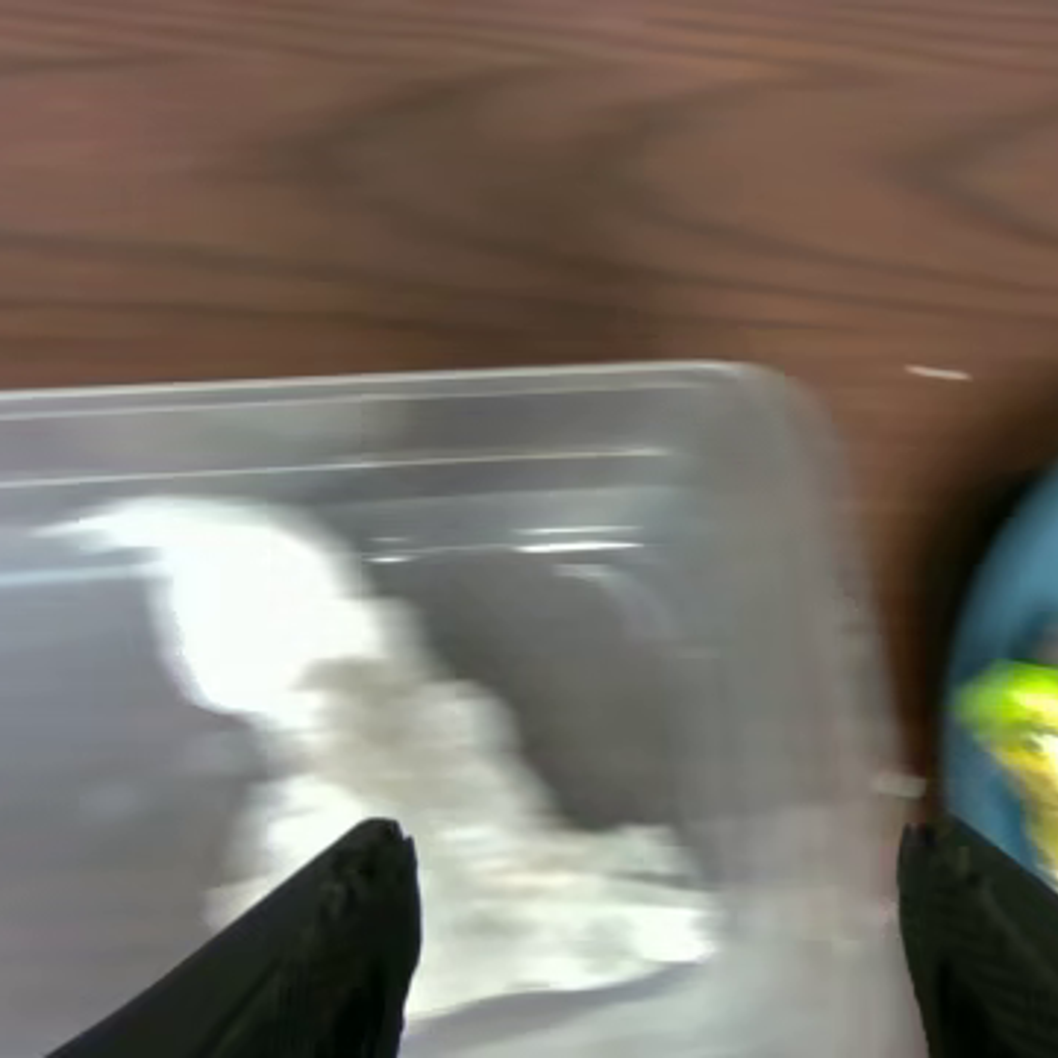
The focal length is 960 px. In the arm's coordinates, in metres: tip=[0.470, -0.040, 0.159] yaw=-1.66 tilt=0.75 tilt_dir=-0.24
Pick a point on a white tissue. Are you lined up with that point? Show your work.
White tissue: pixel (568, 909)
Spot straight below the gripper: (571, 836)
Offset right in the picture ≈ 0.000 m
Offset up in the picture ≈ -0.015 m
Picture right, in the arm's axes = (cos(yaw), sin(yaw)) = (cos(-1.66), sin(-1.66)) = (-0.089, -0.996)
Picture up, in the arm's axes = (-sin(yaw), cos(yaw)) = (0.996, -0.089)
Move = offset right * picture right + offset up * picture up = 0.000 * (-0.089, -0.996) + (-0.015) * (0.996, -0.089) = (-0.015, 0.001) m
New position = tip + move = (0.470, -0.040) + (-0.015, 0.001) = (0.455, -0.039) m
Distance to move = sqrt((-0.015)^2 + 0.001^2) = 0.015 m
Lined up (within 0.02 m)? 0.015 < 0.02, so yes
